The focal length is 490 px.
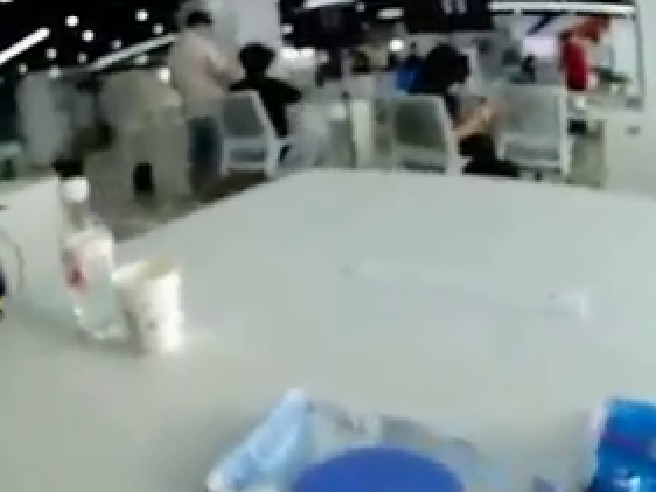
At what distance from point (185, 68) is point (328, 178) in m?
2.520

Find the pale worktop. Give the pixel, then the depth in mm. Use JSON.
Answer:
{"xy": [486, 315], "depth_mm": 494}

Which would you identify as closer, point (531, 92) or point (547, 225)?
point (547, 225)

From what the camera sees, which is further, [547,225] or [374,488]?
[547,225]

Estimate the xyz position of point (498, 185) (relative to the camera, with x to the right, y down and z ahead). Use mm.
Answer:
(371, -136, 1028)

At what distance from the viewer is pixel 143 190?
4752mm

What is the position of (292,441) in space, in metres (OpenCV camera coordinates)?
(-0.021, 0.131, 0.315)

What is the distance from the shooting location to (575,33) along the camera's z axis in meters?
4.459

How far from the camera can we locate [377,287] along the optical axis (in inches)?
22.79

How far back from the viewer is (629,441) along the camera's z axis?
0.860ft

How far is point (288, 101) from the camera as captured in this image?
301.2 centimetres

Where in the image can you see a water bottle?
[89,259]

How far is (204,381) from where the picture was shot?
1.364ft

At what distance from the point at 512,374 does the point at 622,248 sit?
39.1cm

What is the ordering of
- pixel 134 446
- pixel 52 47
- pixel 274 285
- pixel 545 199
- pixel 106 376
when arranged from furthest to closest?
pixel 52 47 > pixel 545 199 > pixel 274 285 > pixel 106 376 > pixel 134 446

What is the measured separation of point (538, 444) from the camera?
310mm

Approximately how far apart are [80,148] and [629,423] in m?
5.496

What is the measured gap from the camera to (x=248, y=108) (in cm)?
290.7

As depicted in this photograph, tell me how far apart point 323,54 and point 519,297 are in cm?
357.1

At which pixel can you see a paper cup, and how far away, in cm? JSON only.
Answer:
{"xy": [152, 306], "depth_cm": 44.8}
